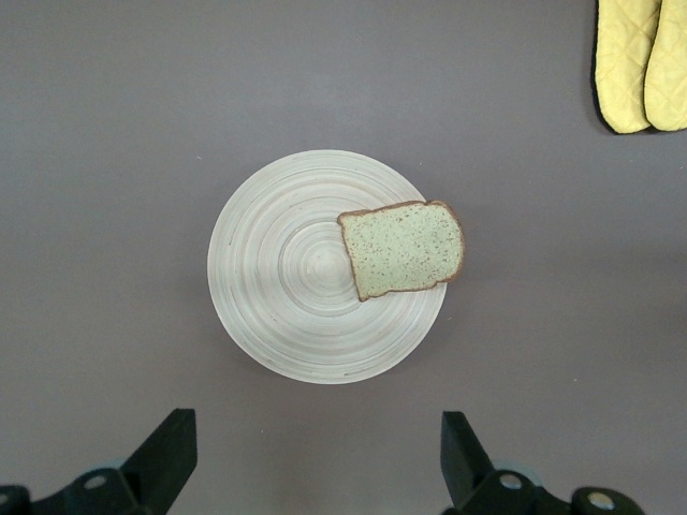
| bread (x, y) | (403, 249) |
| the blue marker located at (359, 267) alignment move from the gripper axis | Not visible |
